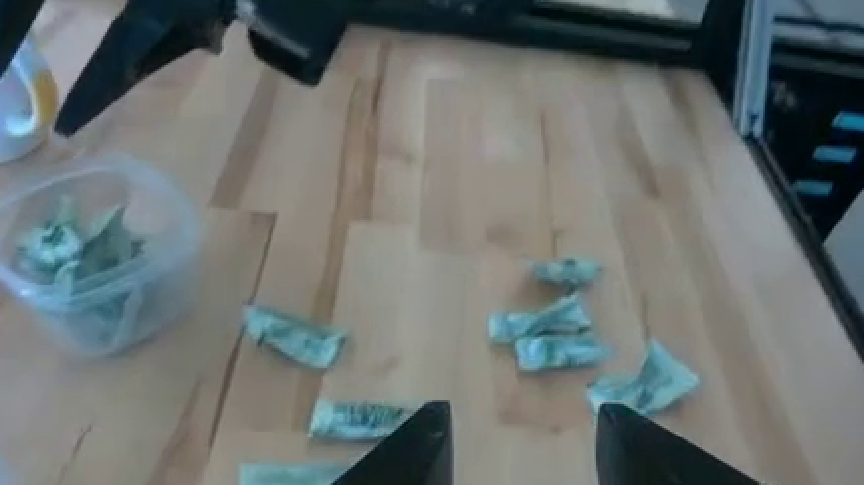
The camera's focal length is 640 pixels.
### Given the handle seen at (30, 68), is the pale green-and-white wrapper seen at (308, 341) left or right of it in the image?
Right

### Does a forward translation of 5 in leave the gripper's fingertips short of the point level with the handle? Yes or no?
Yes

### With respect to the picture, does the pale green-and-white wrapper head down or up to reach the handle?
Up

